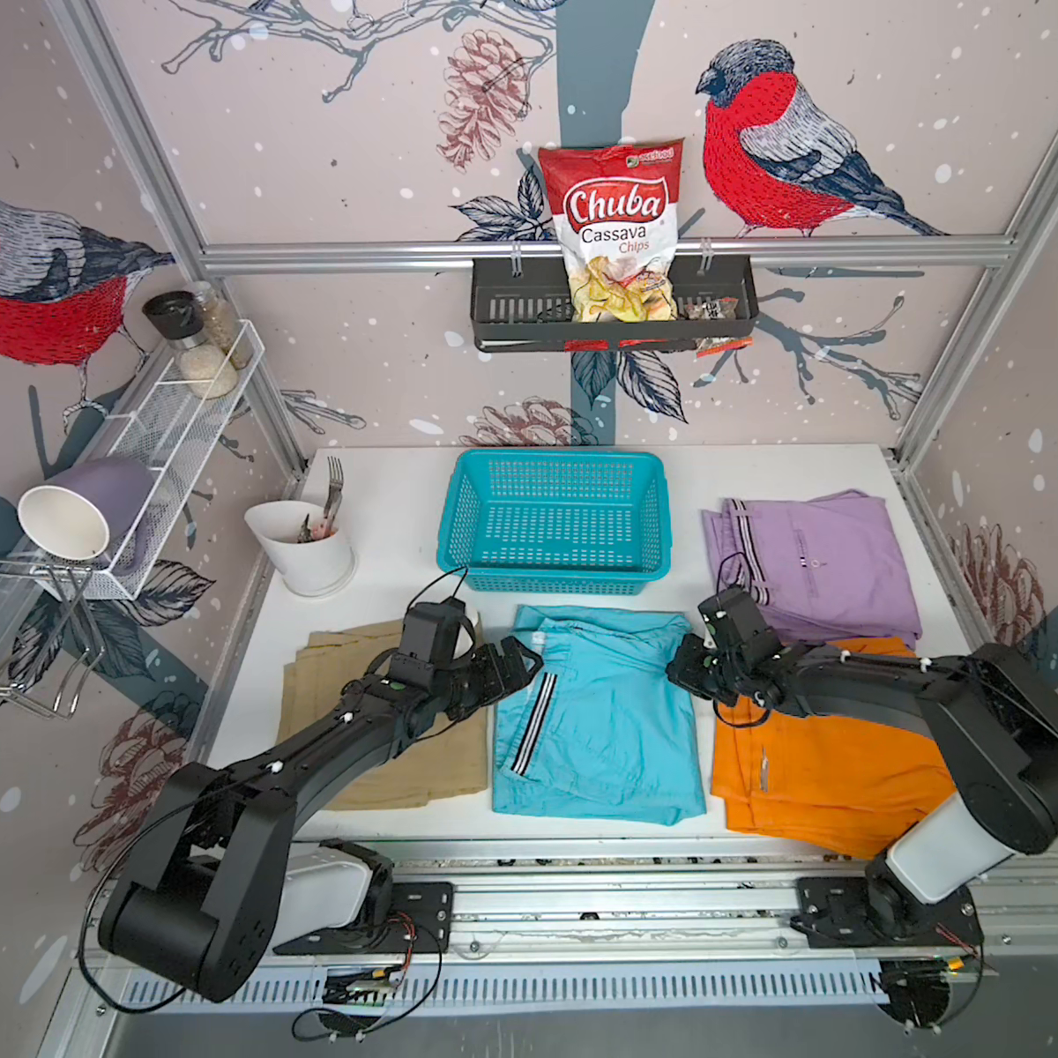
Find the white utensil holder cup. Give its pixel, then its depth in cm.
(277, 526), 101.7 cm
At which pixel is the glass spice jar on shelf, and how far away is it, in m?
(227, 335), 0.879 m
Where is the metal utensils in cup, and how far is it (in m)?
(324, 526), 1.020 m
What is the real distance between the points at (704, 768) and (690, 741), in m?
0.04
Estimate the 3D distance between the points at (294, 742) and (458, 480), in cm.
59.6
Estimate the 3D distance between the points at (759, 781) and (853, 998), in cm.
23.2
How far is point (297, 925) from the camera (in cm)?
54.0
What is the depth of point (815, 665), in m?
0.65
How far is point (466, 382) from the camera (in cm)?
117.1
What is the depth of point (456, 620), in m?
0.73
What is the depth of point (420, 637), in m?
0.70
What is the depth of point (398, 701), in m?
0.64
